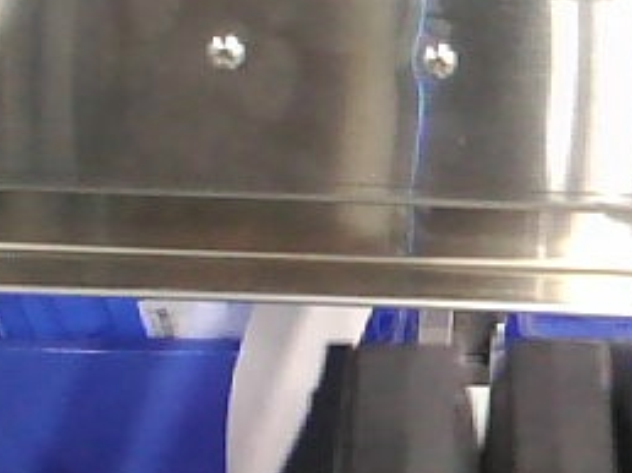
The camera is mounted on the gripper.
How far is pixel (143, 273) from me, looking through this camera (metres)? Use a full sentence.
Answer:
Pixel (143, 273) sits 0.353 m from the camera.
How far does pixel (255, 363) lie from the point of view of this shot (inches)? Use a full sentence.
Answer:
Relative to the camera, pixel (255, 363) sits at a depth of 31.5 in.
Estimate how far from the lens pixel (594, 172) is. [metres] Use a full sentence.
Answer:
Pixel (594, 172) appears at a camera distance of 0.326 m.
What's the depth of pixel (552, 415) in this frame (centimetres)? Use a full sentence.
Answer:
Pixel (552, 415) is at a depth of 10.0 cm.
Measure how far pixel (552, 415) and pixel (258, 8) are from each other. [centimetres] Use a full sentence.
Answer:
A straight line from pixel (552, 415) to pixel (258, 8) would be 23.6 cm long.
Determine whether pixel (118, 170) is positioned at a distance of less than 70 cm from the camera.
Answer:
yes
